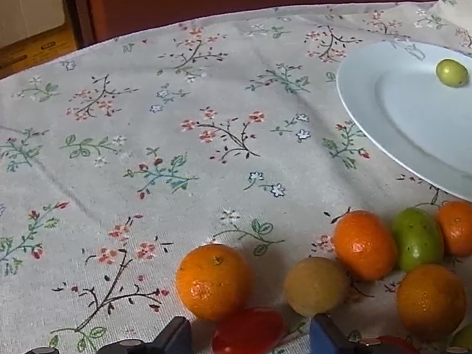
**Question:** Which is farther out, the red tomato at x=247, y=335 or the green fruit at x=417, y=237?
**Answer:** the green fruit

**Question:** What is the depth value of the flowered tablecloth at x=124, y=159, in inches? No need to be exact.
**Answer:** Roughly 9 in.

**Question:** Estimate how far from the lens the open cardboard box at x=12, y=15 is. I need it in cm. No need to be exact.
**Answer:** Close to 33 cm.

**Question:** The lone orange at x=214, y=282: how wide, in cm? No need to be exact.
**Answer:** 3 cm, roughly.

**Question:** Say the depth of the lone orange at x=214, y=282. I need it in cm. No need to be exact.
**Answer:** Close to 16 cm.

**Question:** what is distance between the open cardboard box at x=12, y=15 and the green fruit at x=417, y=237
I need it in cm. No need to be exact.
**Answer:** Around 45 cm, point to point.

